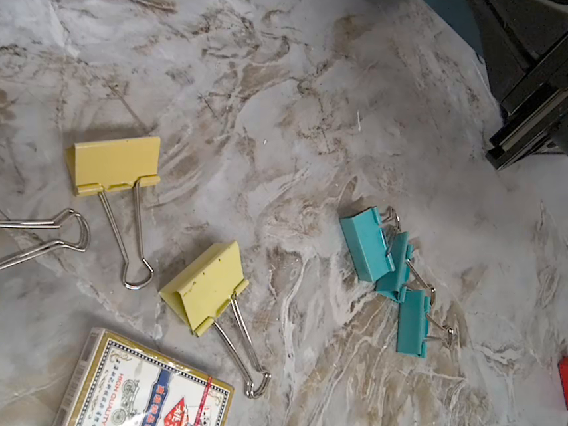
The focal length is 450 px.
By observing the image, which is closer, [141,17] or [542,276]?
[141,17]

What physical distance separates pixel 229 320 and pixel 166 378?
64mm

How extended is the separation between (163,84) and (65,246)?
0.375ft

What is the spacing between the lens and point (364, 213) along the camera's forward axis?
14.09 inches

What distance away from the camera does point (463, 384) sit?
451 mm

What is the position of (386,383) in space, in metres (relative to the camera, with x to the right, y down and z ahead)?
(0.082, 0.133, 0.375)

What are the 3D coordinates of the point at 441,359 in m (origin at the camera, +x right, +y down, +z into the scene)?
(0.141, 0.130, 0.431)

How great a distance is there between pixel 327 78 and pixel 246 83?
0.084m

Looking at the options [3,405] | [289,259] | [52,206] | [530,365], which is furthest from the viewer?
[530,365]

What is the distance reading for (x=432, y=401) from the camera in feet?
1.361

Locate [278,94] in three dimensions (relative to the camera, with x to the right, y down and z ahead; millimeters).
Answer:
(-8, -79, 343)

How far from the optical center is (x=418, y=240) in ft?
1.423

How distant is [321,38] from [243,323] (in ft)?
0.742

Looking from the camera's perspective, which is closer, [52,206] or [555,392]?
[52,206]

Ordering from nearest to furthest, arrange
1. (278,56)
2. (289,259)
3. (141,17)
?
(141,17), (289,259), (278,56)

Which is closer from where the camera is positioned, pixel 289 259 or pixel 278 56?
pixel 289 259

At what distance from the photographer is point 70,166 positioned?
0.754ft

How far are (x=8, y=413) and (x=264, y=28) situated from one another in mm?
288

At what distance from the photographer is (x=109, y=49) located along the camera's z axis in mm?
257

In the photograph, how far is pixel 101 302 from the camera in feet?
0.748

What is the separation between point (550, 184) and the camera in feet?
2.119

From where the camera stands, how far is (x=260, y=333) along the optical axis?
0.298 meters
